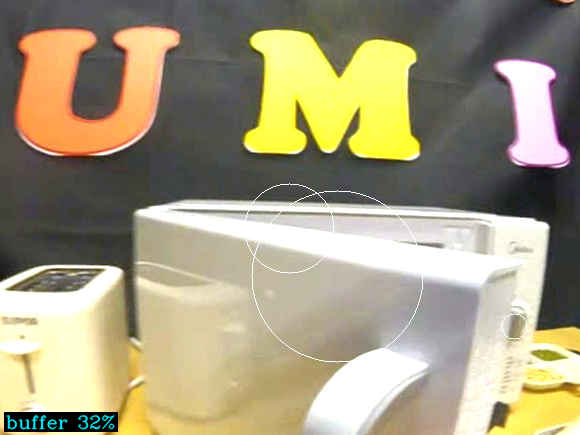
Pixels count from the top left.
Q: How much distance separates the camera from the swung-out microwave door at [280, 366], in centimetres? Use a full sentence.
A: The camera is separated from the swung-out microwave door at [280, 366] by 18.1 cm.
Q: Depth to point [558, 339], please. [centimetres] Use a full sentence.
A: Seen from the camera, point [558, 339] lies at a depth of 68.6 cm.
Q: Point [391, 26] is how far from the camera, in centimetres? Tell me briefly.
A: In camera coordinates, point [391, 26] has a depth of 84.6 cm.
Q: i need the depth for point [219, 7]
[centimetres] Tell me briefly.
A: The distance from the camera to point [219, 7] is 79.2 cm.
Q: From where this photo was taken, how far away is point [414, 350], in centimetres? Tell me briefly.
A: The camera is separated from point [414, 350] by 13.2 cm.
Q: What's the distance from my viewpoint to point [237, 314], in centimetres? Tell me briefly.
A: The scene depth at point [237, 314] is 20.7 cm.
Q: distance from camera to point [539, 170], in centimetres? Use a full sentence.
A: The distance from the camera to point [539, 170] comes out to 85.5 cm.
